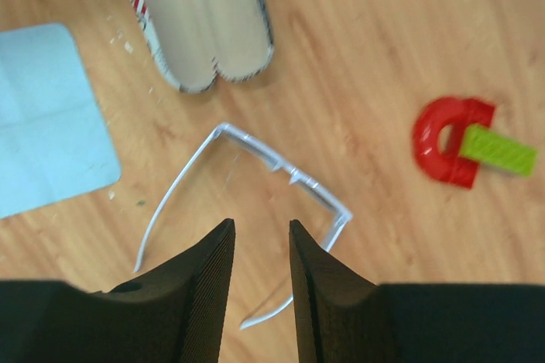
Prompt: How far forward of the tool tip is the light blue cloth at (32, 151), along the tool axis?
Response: 0.111 m

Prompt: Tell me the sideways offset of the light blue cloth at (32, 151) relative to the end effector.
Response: left 0.190 m

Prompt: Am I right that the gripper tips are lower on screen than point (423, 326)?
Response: no

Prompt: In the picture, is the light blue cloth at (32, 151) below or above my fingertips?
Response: above

